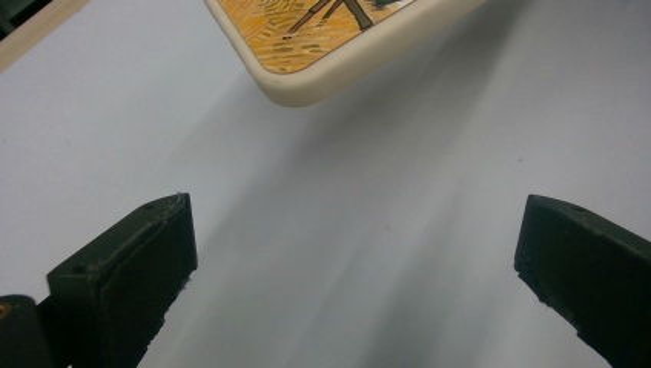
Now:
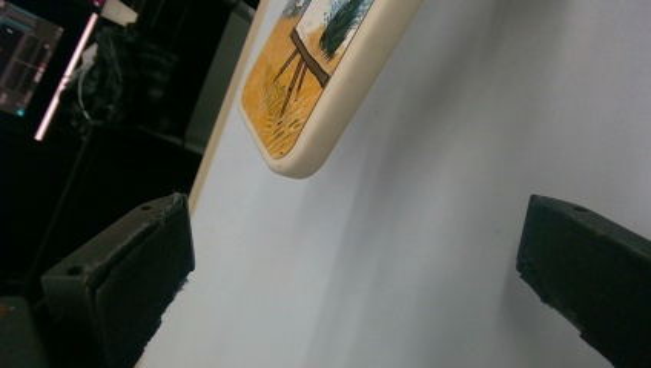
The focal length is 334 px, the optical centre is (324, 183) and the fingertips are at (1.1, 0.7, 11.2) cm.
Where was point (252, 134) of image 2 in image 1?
[227, 31]
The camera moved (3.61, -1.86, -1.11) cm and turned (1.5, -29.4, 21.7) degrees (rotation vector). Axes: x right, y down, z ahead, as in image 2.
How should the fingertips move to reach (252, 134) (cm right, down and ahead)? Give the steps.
In image 1: (227, 31)
Lens distortion: small
Without the rotation = (227, 31) rotated by (-1.5, 29.4, -21.7) degrees = (353, 61)
Shift in x = 353 − 252 = 101 px
Pixels from centre = 353 − 324 = 29 px
Depth = (focal length × move right − pixels from centre × move ahead) / shift = (334 × 3.61 − 29 × (-1.11)) / 101 = (1205.74 − (-32.19)) / 101 = 1237.93 / 101 = 12.3 cm
Right of the camera = (x − centre x) × depth / focal length = (252 − 324) × 12.3 / 334 = -2.7 cm
Down from the camera = (y − centre y) × depth / focal length = (134 − 183) × 12.3 / 334 = -1.8 cm
From the fingertips = (right, down, depth) − fingertips = (-2.7, -1.8, 12.3) − (1.1, 0.7, 11.2) = (-3.8, -2.5, 1.1) cm
Is that point where the fingertips would close? no
